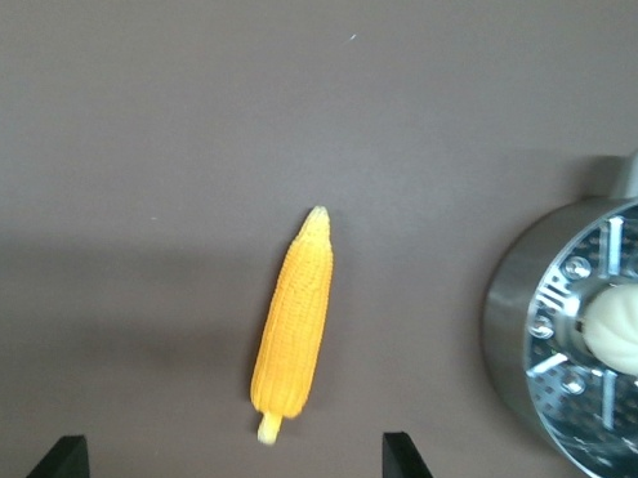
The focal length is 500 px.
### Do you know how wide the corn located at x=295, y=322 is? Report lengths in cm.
I'd say 4.8 cm.

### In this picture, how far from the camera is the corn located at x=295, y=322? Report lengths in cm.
It's roughly 39.7 cm from the lens.

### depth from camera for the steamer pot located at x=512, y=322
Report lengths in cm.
About 38.4 cm.

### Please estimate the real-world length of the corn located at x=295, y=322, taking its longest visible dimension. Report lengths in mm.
About 204 mm.

